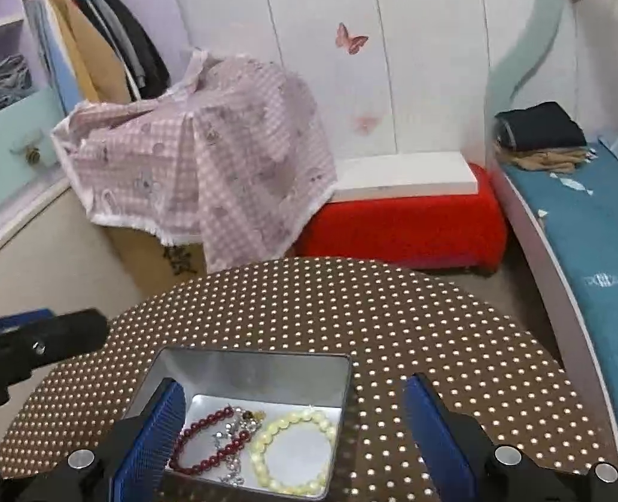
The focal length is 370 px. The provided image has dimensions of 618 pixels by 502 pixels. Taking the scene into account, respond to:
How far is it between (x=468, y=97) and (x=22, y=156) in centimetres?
155.8

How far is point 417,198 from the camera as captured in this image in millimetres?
1235

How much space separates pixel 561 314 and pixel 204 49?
153.0 centimetres

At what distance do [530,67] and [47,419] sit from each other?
1679 millimetres

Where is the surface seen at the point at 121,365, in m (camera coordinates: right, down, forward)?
(-0.199, 0.119, 0.344)

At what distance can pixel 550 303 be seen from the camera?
81.5cm

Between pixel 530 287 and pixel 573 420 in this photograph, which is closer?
pixel 573 420

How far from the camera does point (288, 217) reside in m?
1.15

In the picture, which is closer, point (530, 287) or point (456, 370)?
point (456, 370)

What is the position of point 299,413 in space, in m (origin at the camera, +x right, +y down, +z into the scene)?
(-0.006, 0.121, 0.257)

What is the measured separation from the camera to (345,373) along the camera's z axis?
22.9 centimetres

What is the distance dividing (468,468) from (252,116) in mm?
1028

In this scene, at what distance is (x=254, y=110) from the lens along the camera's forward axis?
1.00 meters

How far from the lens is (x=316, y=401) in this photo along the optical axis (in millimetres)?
259

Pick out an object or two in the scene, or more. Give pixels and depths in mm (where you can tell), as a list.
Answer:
- round brown dotted table (416, 325): 316 mm
- dark red bead bracelet (201, 444)
- silver metal tin (249, 364): 245 mm
- silver chain (231, 460)
- cream bead bracelet (293, 453)

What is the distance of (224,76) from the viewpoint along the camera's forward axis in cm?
119.7

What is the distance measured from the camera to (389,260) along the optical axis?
1.35 metres

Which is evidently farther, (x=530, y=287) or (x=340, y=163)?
(x=340, y=163)
